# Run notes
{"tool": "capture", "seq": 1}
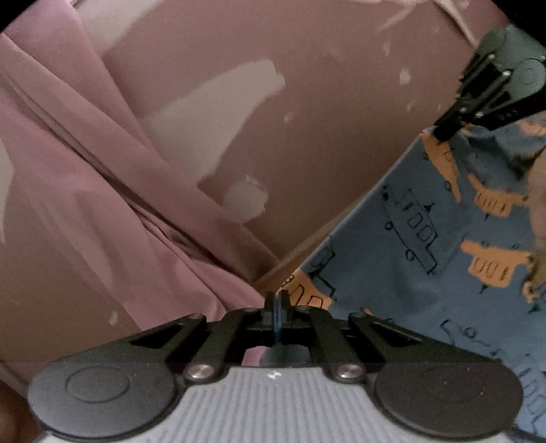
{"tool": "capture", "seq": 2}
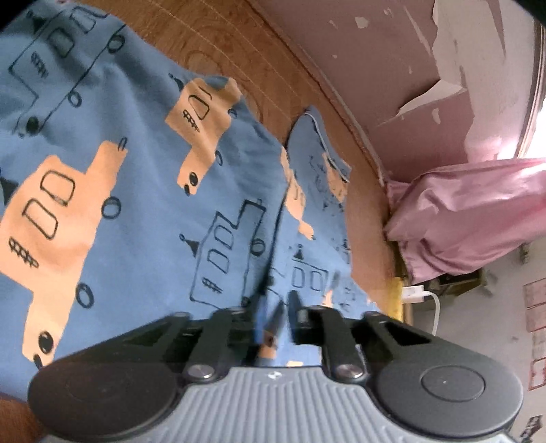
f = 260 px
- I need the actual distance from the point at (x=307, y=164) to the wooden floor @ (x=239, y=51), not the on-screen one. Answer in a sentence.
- A straight line from the point at (x=307, y=164) to the wooden floor @ (x=239, y=51) would be 157 mm long.
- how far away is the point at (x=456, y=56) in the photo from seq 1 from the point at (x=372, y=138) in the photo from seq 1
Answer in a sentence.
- The vector from the point at (x=372, y=138) in the photo from seq 1 to the point at (x=456, y=56) in the photo from seq 1 has a length of 360 mm.
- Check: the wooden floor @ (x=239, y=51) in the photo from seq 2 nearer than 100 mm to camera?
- No.
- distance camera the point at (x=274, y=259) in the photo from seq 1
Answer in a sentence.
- The range from the camera to the point at (x=274, y=259) in the photo from seq 1 is 441 mm.
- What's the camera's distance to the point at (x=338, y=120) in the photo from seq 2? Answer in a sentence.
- The estimated depth of the point at (x=338, y=120) in the photo from seq 2 from the camera is 466 mm.
